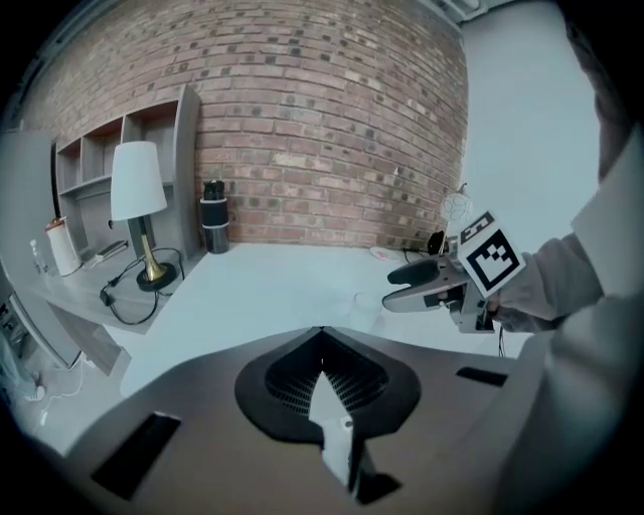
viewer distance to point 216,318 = 26.3 cm
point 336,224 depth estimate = 67.0 cm
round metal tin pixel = round metal tin not found
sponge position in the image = can't see any sponge
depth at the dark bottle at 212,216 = 42.4 cm
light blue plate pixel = no light blue plate in view
